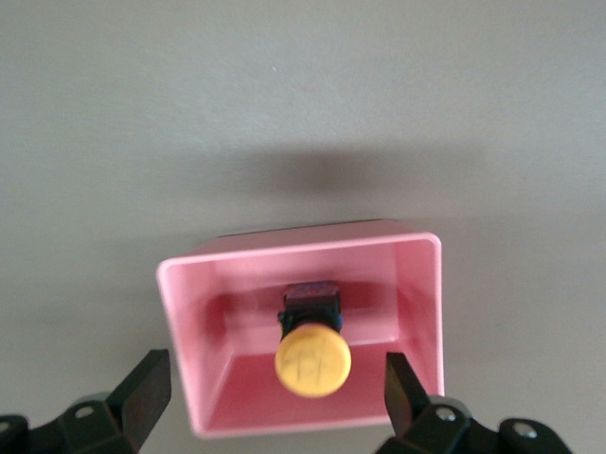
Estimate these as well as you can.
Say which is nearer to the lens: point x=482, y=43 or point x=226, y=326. point x=482, y=43
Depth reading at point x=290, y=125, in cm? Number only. 24.1
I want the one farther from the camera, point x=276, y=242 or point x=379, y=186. point x=379, y=186
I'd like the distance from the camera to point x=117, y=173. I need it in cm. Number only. 24.8
